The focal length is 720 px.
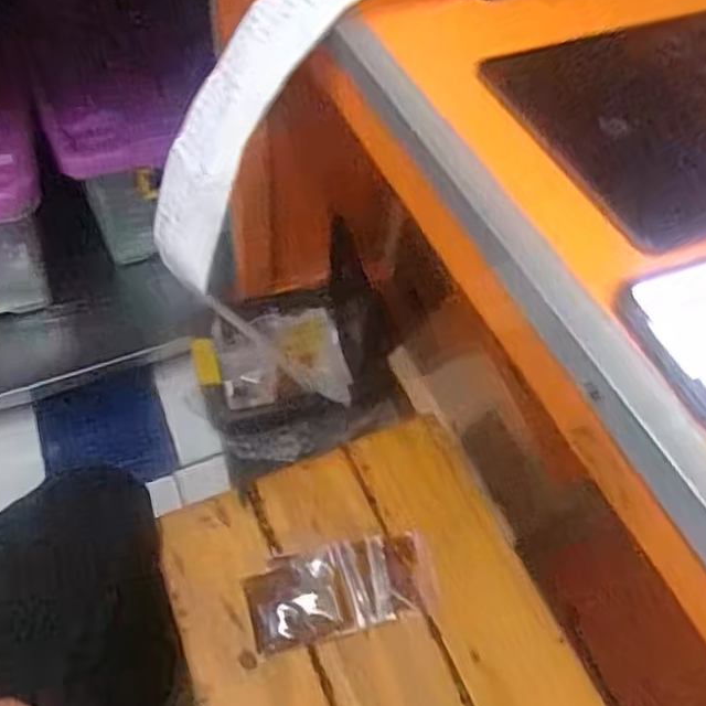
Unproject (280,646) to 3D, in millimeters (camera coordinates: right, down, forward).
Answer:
(-59, 233, 597)

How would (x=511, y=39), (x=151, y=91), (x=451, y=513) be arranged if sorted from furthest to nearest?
(x=151, y=91) → (x=451, y=513) → (x=511, y=39)

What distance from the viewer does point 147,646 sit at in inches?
23.55

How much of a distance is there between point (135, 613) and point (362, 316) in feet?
1.934

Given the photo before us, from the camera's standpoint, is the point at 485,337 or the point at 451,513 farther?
the point at 485,337

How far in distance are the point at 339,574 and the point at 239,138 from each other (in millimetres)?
367

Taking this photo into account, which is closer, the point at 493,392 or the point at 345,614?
the point at 345,614

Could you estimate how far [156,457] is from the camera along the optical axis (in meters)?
1.205

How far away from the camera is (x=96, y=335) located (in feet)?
4.022

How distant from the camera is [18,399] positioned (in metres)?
1.131

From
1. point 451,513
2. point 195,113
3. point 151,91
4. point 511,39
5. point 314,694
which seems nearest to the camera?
point 511,39

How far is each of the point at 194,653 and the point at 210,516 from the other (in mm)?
108

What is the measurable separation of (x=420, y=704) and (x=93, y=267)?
0.934 meters

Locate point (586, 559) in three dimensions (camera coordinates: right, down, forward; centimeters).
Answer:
(23.8, 20.9, 77.3)

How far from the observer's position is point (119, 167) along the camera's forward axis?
1098 millimetres

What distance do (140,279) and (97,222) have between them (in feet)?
0.449

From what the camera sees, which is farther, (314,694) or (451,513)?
(451,513)

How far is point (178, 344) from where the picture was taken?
1.194 meters

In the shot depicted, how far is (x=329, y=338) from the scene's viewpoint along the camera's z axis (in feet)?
3.230

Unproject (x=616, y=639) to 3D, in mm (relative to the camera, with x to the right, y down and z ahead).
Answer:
(255, 276, 745)

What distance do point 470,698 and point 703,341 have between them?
15.29 inches

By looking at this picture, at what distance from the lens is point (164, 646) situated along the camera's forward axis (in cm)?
60.2

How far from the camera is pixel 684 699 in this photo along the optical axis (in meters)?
0.701
